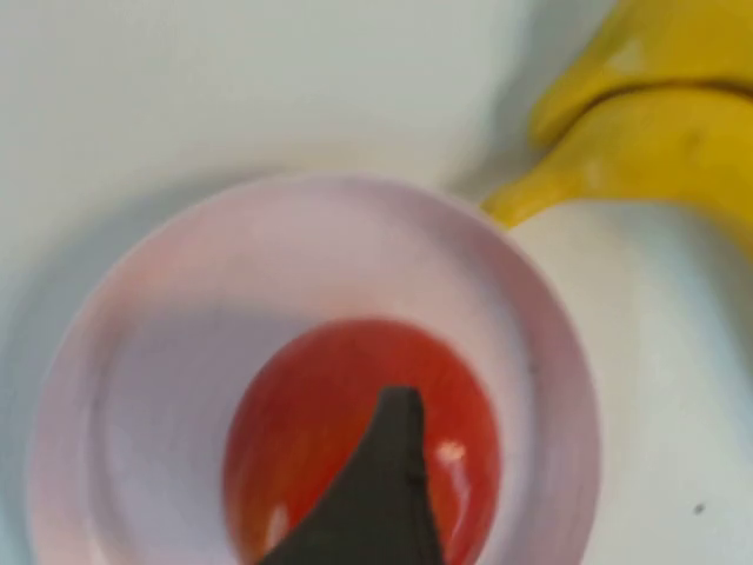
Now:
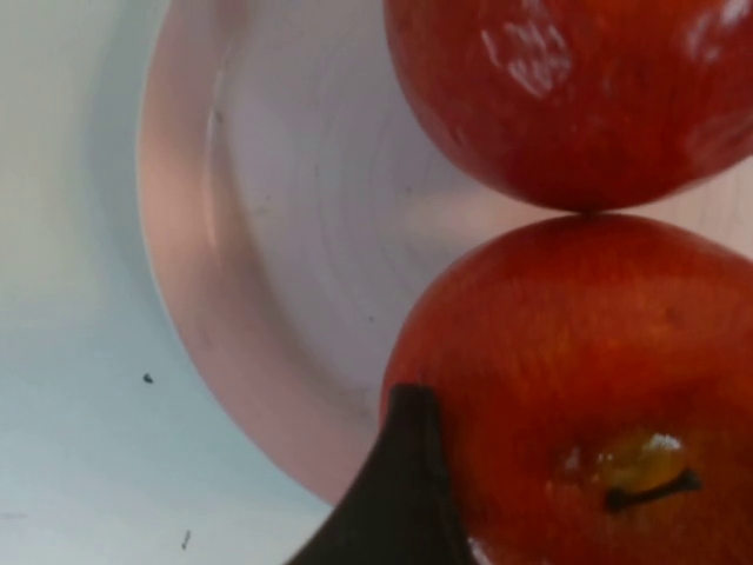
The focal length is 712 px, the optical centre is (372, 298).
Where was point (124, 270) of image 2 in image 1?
[20, 501]
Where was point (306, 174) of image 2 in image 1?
[176, 427]
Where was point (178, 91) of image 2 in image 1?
[75, 377]
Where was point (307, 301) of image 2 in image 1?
[176, 523]
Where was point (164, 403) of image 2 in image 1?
out of view
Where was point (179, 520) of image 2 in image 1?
out of view
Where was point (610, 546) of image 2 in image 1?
out of view
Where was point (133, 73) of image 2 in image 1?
[34, 349]
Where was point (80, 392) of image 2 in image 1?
out of view
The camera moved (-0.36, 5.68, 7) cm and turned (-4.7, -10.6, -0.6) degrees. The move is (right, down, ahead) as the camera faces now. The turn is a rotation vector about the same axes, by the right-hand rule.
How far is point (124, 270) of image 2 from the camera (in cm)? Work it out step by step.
In image 1: (20, 501)
Lens distortion: small
With the camera's turn undone = (20, 501) rotated by (4.7, 10.6, 0.6) degrees = (175, 425)
Disparity in y = 425 - 270 = 155 px
Pixels from centre = 425 - 298 = 127 px
Depth = (focal length * move down - pixels from centre * move ahead) / disparity = (712 * 5.68 - 127 * 7) / 155 = (4044.16 - 889) / 155 = 3155.16 / 155 = 20.4 cm
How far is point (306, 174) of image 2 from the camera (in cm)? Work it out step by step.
In image 1: (176, 427)
Lens distortion: small
With the camera's turn undone = (176, 427) rotated by (4.7, 10.6, 0.6) degrees = (313, 363)
Disparity in y = 363 - 174 = 189 px
Pixels from centre = 363 - 298 = 65 px
Depth = (focal length * move down - pixels from centre * move ahead) / disparity = (712 * 5.68 - 65 * 7) / 189 = (4044.16 - 455) / 189 = 3589.16 / 189 = 19.0 cm
